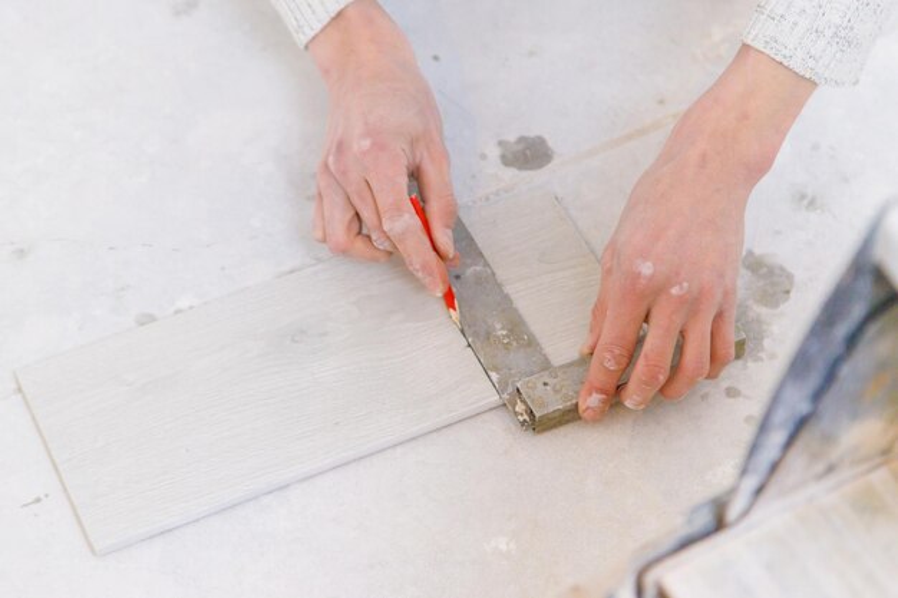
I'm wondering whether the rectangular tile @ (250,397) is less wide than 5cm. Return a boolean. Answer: False
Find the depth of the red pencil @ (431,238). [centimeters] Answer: 95cm.
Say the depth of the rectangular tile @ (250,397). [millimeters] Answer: 955mm.
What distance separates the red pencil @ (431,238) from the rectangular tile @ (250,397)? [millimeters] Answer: 142mm.
